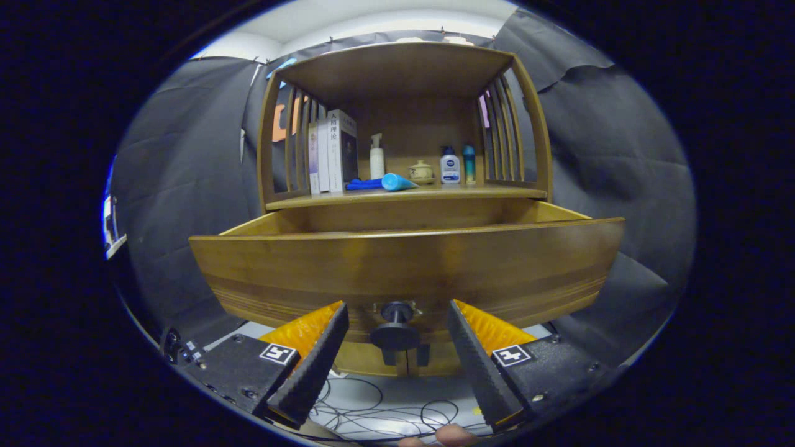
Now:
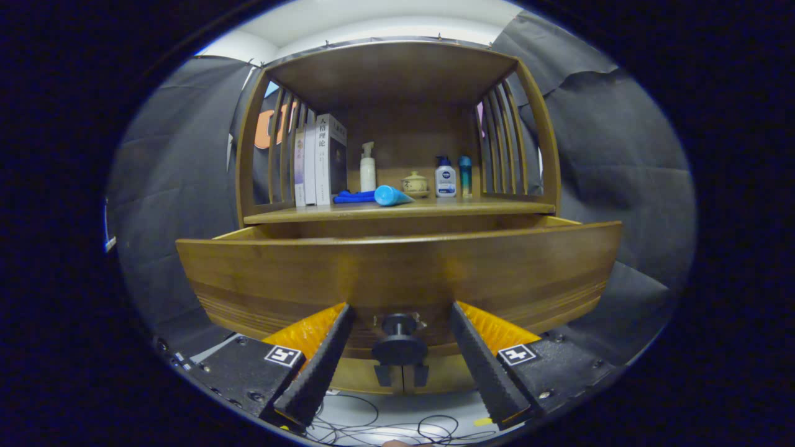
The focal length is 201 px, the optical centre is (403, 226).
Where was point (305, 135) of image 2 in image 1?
[317, 129]
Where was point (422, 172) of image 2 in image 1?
[427, 160]
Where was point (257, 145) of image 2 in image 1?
[273, 138]
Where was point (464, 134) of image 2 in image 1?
[468, 125]
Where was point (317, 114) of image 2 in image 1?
[327, 109]
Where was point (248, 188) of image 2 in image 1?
[268, 177]
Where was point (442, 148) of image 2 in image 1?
[446, 138]
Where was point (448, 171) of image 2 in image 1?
[452, 159]
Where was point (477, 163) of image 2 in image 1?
[480, 152]
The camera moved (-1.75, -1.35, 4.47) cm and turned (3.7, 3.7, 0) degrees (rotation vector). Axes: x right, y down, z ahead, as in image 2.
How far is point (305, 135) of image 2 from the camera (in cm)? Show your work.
Match in image 1: (317, 129)
Lens distortion: too large to triangulate
Estimated depth: about 40.8 cm
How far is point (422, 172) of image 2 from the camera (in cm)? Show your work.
Match in image 1: (427, 160)
Lens distortion: too large to triangulate
Estimated depth: about 58.5 cm
